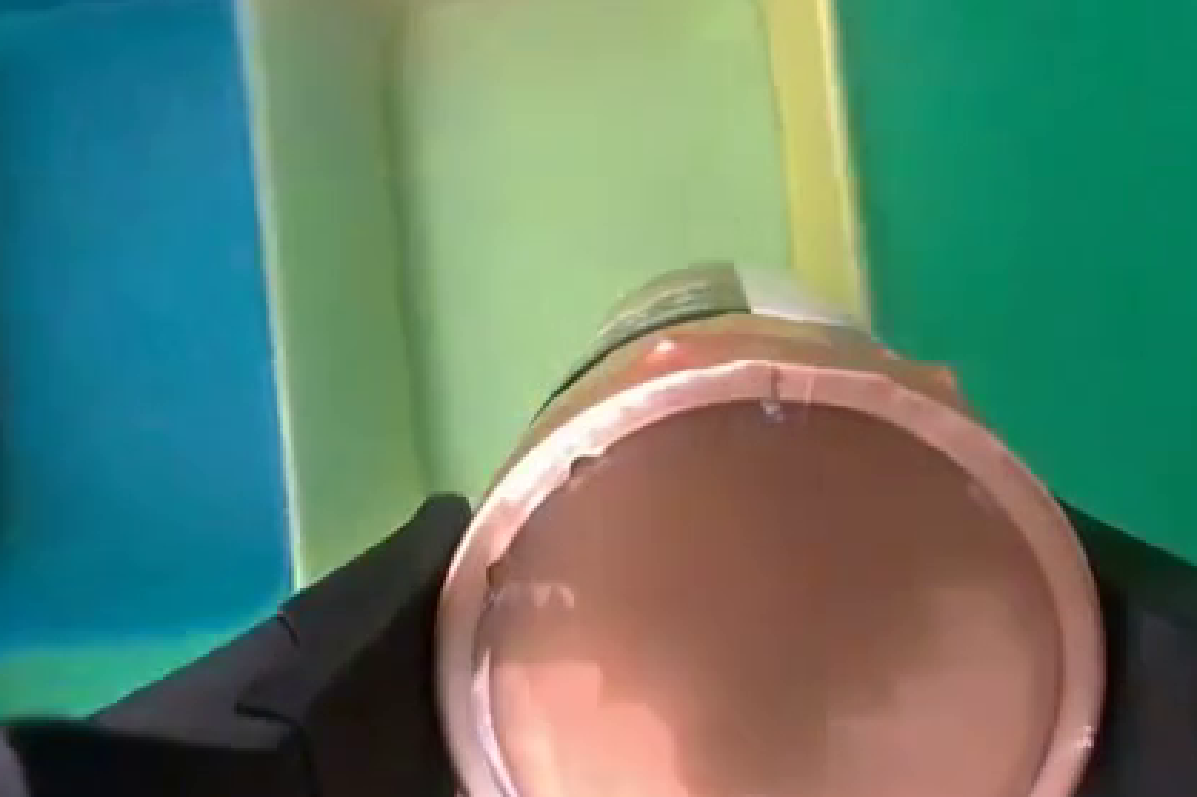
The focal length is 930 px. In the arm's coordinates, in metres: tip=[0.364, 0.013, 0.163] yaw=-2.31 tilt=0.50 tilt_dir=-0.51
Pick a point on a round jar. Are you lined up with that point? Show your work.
Round jar: pixel (772, 629)
Spot straight below the gripper: (736, 542)
Offset right in the image: about 0.005 m
Offset up in the image: about -0.008 m
Image right, in the arm's axes = (cos(yaw), sin(yaw)) = (cos(-2.31), sin(-2.31)) = (-0.674, -0.739)
Image up, in the arm's axes = (-sin(yaw), cos(yaw)) = (0.739, -0.674)
Move = offset right * image right + offset up * image up = 0.005 * (-0.674, -0.739) + (-0.008) * (0.739, -0.674) = (-0.009, 0.002) m
New position = tip + move = (0.364, 0.013) + (-0.009, 0.002) = (0.355, 0.015) m
Length of the move = sqrt((-0.009)^2 + 0.002^2) = 0.009 m
Lined up (within 0.02 m)? 0.009 < 0.02, so yes
